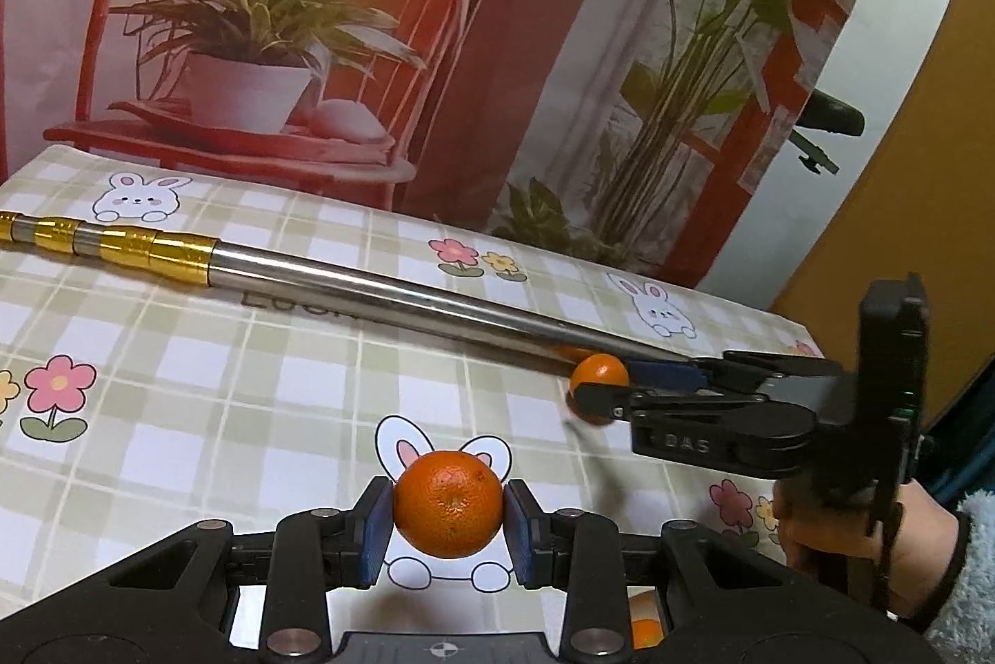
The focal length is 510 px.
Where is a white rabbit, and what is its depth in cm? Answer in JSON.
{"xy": [131, 198], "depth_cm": 33.0}
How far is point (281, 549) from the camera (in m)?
0.09
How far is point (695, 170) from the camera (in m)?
0.62
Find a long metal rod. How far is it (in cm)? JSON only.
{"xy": [200, 260], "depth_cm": 27.1}
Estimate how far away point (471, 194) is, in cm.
63.1
